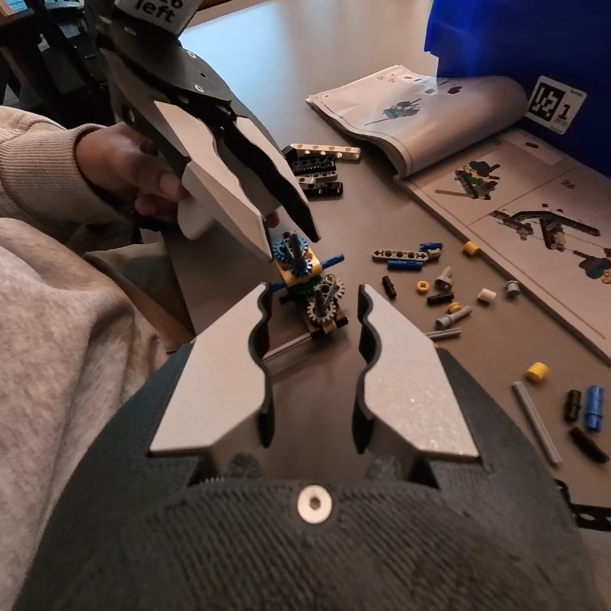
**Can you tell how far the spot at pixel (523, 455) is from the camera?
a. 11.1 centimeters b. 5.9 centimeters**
b.

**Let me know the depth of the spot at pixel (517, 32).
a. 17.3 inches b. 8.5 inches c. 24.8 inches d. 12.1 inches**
b.

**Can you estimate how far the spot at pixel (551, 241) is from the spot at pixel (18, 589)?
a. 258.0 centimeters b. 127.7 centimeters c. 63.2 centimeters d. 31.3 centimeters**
d.

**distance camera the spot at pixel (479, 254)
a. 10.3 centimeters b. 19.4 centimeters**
b.

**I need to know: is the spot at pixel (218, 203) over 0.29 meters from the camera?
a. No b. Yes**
a.

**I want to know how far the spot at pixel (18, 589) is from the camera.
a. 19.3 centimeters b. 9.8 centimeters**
b.

